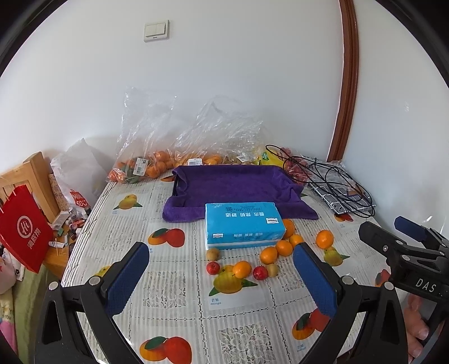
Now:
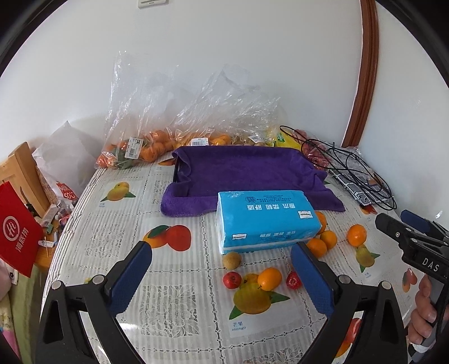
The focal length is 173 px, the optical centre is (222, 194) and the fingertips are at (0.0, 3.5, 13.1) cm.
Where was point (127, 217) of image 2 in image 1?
[136, 222]
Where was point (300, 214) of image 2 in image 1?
[267, 220]
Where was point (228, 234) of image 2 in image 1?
[209, 234]
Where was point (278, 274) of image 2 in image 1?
[248, 266]
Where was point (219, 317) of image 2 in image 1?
[202, 294]
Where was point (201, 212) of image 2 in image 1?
[193, 219]
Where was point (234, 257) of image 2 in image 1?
[215, 251]
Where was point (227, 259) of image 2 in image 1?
[209, 252]
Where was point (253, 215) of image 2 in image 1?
[229, 220]
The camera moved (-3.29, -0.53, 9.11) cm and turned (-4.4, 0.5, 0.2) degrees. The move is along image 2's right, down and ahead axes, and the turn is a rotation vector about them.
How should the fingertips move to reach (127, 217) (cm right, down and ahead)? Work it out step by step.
Match in image 1: (136, 222)
Lens distortion: too large to triangulate
Estimated depth ≈ 29.5 cm
Right of the camera ≈ -18.2 cm
Down from the camera ≈ 4.5 cm
From the fingertips = (right, down, depth) − fingertips = (-18.2, 4.5, 29.5) − (0.0, 3.5, 13.1) = (-18.2, 1.0, 16.4) cm
Would the fingertips close on that exact spot? no
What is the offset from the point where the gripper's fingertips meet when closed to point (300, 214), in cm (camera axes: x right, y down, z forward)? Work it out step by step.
Match in image 1: (267, 220)
Lens distortion: too large to triangulate
Estimated depth ≈ 24.5 cm
Right of the camera ≈ 12.0 cm
Down from the camera ≈ 3.1 cm
From the fingertips = (right, down, depth) − fingertips = (12.0, 3.1, 24.5) − (0.0, 3.5, 13.1) = (12.0, -0.4, 11.4) cm
Would the fingertips close on that exact spot? no
